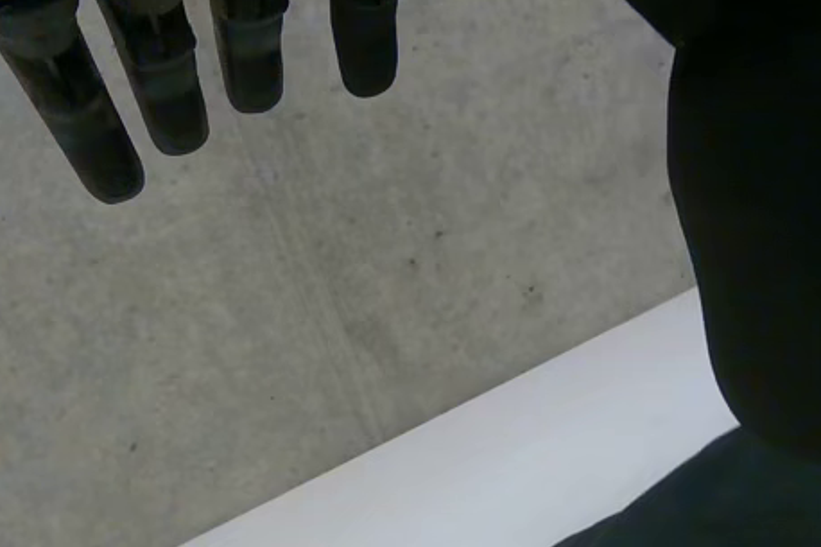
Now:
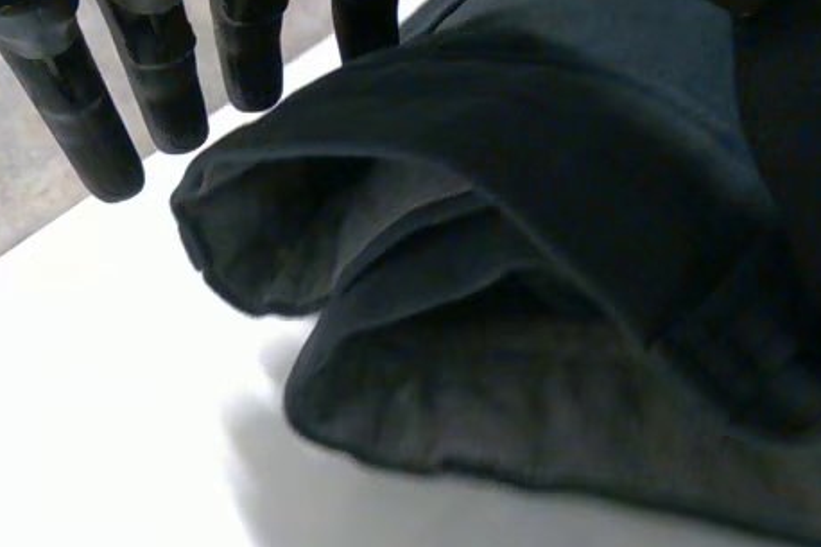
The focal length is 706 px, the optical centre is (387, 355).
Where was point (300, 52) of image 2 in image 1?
[483, 390]
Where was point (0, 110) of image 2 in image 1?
[232, 414]
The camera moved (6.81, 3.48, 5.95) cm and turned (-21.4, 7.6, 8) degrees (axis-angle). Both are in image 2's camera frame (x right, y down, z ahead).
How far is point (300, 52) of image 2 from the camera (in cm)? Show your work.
In image 1: (483, 390)
Lens distortion: small
Corrected for the turn = (483, 390) rotated by (21.4, -7.6, -8) degrees = (376, 111)
Parallax in x = 376 - 300 = 76 px
Pixels from centre = 376 - 387 = -11 px
Depth = (focal length * move right - pixels from centre * move ahead) / parallax = (706 * 6.81 - (-11) * 5.95) / 76 = (4807.86 - (-65.45)) / 76 = 4873.31 / 76 = 64.1 cm
